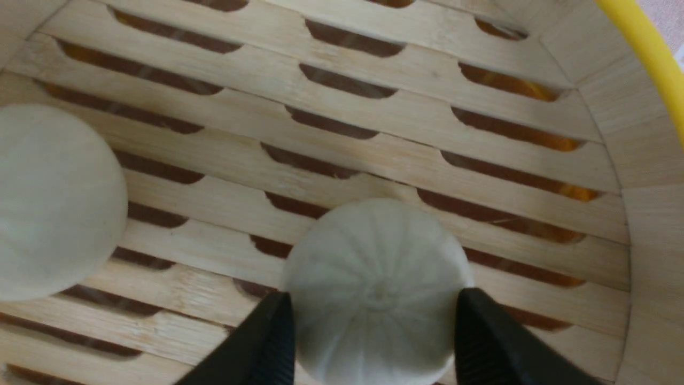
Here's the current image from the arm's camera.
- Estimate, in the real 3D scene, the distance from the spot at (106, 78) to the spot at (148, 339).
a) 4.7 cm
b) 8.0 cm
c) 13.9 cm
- b
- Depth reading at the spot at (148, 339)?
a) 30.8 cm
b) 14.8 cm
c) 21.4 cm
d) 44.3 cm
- b
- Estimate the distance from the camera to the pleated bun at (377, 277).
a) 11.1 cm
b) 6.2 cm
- a
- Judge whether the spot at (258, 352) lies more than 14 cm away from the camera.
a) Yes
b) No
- b
